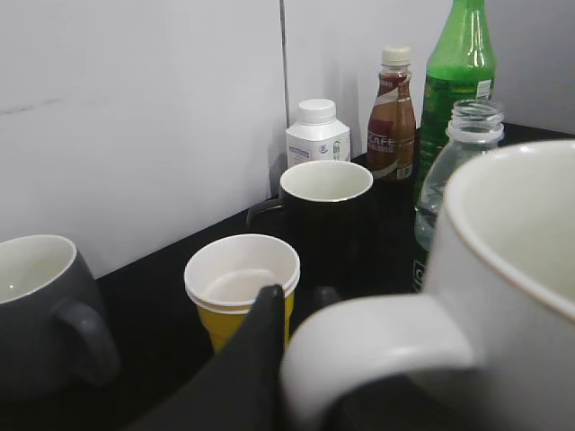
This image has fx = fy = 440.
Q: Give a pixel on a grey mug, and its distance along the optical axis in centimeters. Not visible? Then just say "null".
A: (36, 306), 25 centimetres
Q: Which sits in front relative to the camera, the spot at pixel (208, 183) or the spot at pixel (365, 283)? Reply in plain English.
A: In this photo, of the spot at pixel (208, 183) and the spot at pixel (365, 283), the one closer to the camera is the spot at pixel (365, 283).
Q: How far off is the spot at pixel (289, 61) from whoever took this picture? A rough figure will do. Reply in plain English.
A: From the viewpoint of this photo, the spot at pixel (289, 61) is 46 centimetres away.
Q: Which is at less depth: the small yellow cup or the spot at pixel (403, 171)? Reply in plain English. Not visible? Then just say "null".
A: Comparing the small yellow cup and the spot at pixel (403, 171), the smaller distance from the camera belongs to the small yellow cup.
